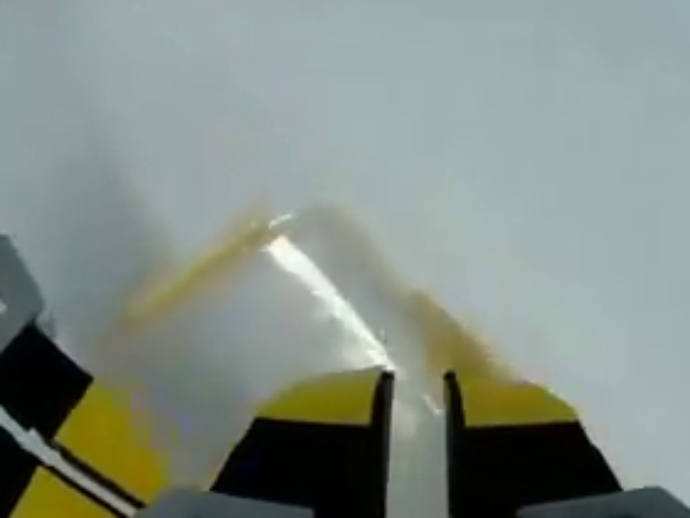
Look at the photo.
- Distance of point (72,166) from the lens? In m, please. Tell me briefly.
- From the lens, point (72,166) is about 0.312 m away.
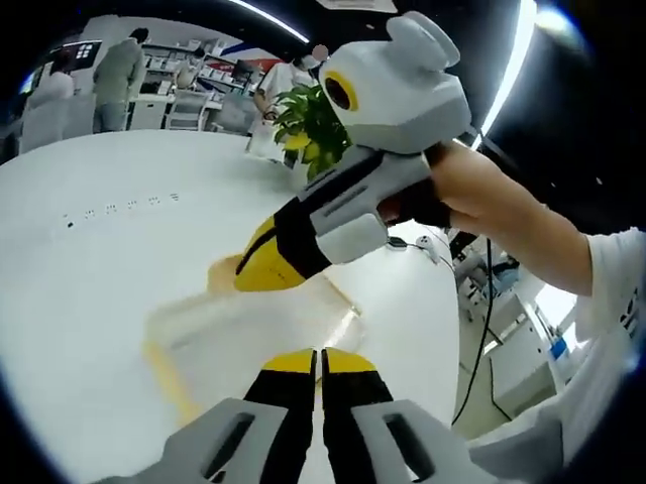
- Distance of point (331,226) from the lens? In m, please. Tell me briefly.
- From the lens, point (331,226) is about 0.100 m away.
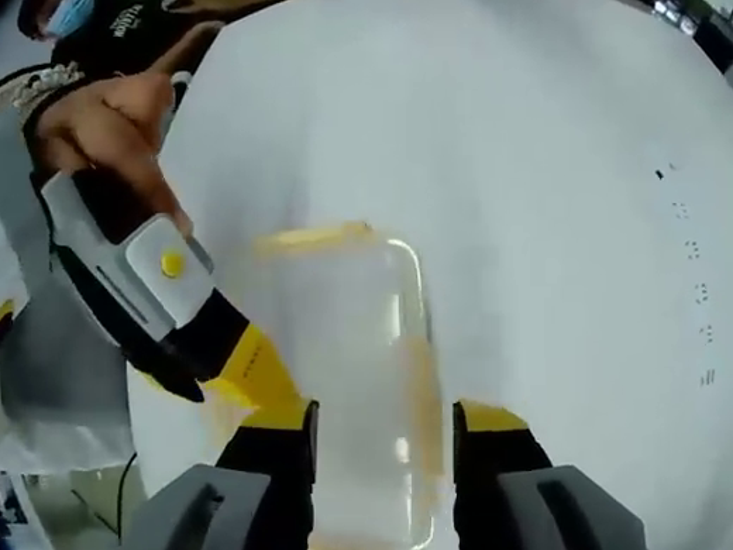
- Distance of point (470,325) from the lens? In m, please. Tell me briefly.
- From the lens, point (470,325) is about 0.192 m away.
